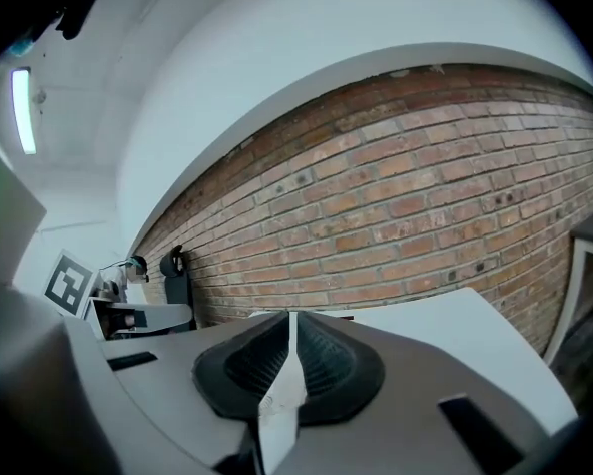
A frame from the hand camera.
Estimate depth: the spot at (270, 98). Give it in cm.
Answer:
34.1cm.
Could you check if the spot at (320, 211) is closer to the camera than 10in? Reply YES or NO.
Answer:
NO.
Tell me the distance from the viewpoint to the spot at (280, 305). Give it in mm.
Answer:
594mm.
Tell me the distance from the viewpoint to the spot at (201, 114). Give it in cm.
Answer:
43.3cm.
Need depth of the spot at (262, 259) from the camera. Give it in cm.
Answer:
59.6cm.
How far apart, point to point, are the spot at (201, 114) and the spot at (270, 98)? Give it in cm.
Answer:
32.0cm.
